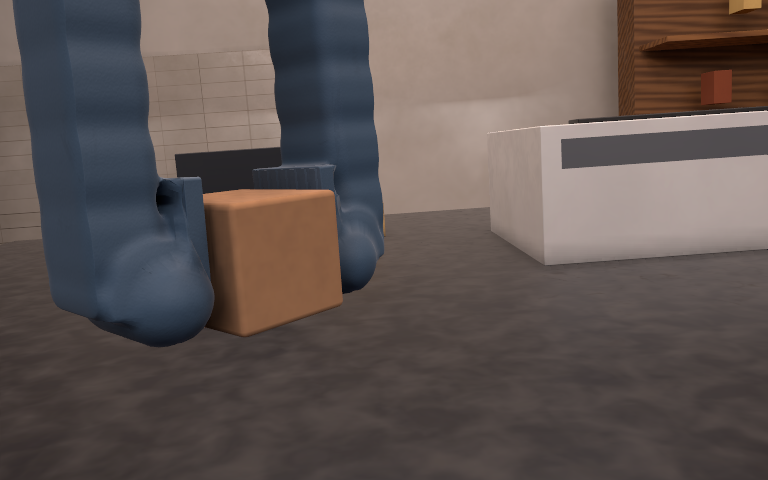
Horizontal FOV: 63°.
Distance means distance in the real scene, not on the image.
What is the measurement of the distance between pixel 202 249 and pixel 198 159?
1.161m

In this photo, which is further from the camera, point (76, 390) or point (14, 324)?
point (14, 324)

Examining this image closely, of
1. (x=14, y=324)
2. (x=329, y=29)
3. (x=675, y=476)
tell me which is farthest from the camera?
(x=14, y=324)

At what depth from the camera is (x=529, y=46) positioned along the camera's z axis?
4.359m

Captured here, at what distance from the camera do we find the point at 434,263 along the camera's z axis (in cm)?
107.5

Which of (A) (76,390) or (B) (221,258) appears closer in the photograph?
(B) (221,258)

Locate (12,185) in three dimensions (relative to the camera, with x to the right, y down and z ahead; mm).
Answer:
(-2579, -378, 4313)

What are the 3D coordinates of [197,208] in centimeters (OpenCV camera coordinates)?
(-5.1, -0.9, 17.0)

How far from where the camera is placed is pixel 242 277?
17.1cm

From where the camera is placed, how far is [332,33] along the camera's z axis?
0.674 feet

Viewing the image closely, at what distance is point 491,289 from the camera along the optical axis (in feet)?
2.820

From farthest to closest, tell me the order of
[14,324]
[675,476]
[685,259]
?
[685,259] > [14,324] > [675,476]

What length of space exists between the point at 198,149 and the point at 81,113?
172.63 inches

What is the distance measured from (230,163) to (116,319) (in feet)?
3.807

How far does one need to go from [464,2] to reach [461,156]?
1057 mm

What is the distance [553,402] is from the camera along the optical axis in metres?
0.482

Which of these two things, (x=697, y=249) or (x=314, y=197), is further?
(x=697, y=249)

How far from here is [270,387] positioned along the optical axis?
21.79 inches

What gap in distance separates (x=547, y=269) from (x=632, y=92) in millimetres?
3268

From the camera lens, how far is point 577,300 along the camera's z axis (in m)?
0.772

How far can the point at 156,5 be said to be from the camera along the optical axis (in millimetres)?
4238

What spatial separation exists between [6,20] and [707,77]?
4495mm

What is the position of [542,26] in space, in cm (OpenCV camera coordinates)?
(110.8, -149.2, 434.2)
